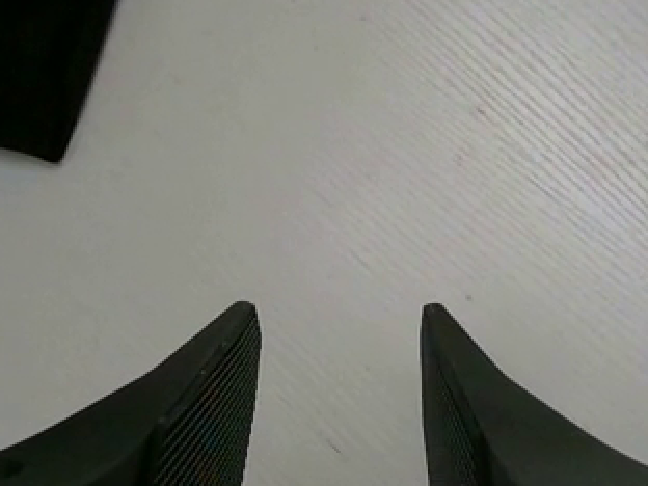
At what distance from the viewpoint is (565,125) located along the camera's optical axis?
12.91 inches

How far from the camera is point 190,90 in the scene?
36.7 centimetres

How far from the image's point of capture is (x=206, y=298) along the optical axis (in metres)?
0.35

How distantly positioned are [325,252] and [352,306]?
25 millimetres

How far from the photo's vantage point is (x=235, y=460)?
0.413 feet

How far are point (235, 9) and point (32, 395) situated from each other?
19.3cm

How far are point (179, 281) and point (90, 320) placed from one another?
44mm

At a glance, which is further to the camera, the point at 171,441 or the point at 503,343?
the point at 503,343

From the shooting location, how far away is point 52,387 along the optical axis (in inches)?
14.20

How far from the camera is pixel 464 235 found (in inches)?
13.02

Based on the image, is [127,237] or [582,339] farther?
[127,237]

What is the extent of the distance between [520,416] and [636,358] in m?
0.24

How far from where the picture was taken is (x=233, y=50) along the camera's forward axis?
36.5cm

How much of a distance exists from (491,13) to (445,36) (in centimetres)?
2.2

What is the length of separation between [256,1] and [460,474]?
311mm

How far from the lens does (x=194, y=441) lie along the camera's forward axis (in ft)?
0.32

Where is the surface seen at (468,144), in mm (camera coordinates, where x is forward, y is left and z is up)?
(336, -60, 41)

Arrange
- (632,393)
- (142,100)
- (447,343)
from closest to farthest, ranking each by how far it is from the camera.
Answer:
(447,343) < (632,393) < (142,100)

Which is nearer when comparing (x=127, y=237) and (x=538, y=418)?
(x=538, y=418)

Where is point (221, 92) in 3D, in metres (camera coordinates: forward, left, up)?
(0.363, 0.045, 0.067)

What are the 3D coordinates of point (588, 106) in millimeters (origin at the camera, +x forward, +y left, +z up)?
(327, -109, 56)

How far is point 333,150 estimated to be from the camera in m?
0.35

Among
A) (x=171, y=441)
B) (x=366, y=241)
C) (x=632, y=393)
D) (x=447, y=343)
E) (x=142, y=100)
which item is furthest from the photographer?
(x=142, y=100)
